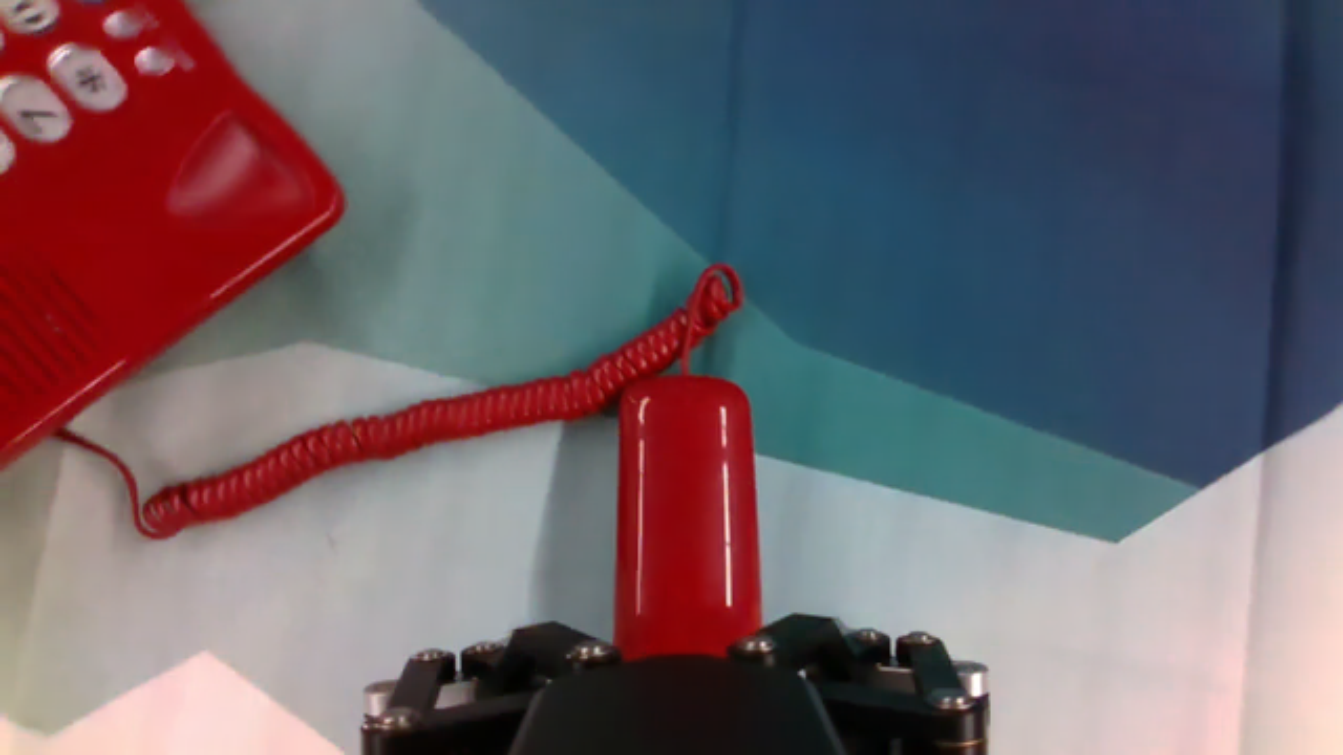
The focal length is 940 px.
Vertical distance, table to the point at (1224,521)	0 millimeters
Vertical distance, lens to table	336 millimeters
